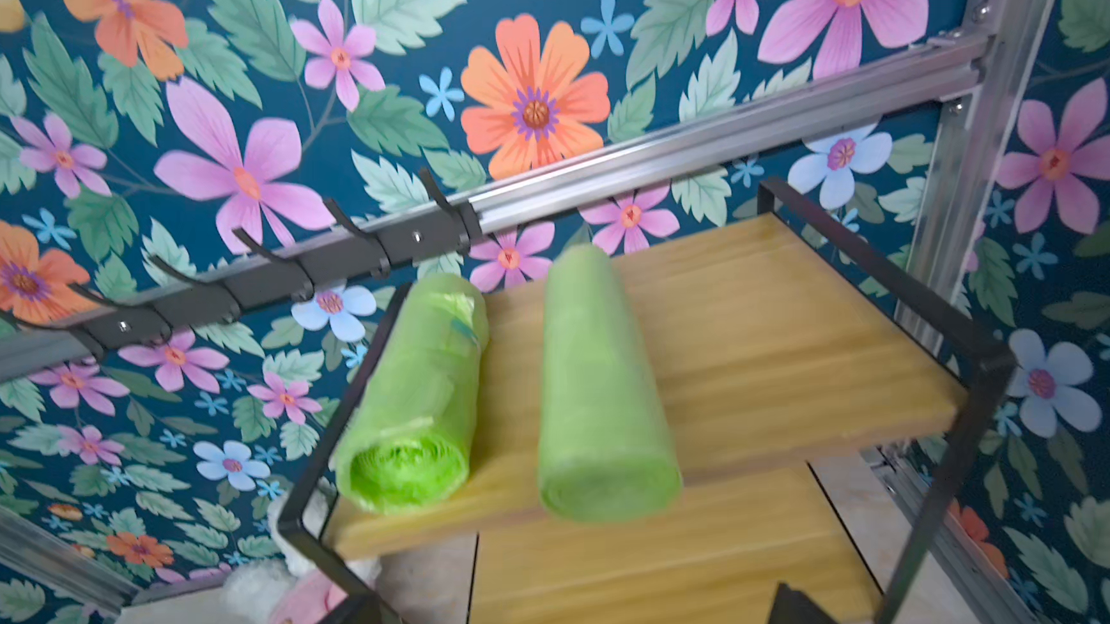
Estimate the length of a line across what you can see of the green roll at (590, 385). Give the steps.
Actual size ≈ 4.6 cm
Edges: (541, 397), (651, 371)
Apparent size = √((651 − 541)² + (397 − 371)²) = 113 px
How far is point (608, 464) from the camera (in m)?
0.142
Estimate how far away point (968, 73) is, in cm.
32.5
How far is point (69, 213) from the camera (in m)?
0.371
